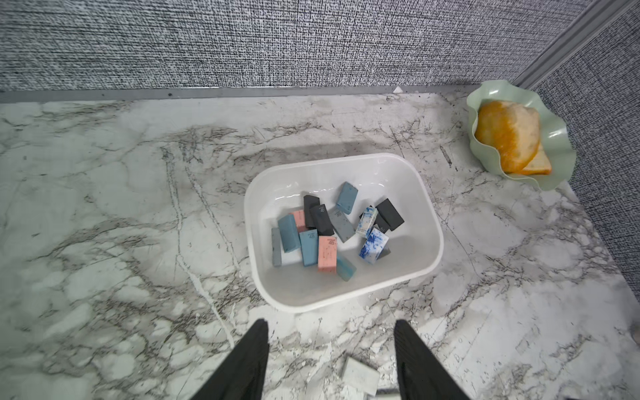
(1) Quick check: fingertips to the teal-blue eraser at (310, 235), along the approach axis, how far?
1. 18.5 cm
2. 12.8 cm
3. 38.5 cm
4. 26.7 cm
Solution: 1
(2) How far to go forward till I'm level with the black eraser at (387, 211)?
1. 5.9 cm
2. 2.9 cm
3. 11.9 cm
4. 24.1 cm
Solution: 4
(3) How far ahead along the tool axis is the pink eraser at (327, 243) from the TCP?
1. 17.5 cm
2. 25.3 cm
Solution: 1
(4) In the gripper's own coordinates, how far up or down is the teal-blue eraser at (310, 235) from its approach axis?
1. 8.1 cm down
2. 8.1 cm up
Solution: 1
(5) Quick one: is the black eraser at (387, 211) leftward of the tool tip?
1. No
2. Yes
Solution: 1
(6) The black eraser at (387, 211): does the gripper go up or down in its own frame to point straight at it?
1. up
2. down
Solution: 2
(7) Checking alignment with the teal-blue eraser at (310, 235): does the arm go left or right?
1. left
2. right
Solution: 1
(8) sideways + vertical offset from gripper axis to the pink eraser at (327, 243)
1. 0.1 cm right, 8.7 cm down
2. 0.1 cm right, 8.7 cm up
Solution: 1
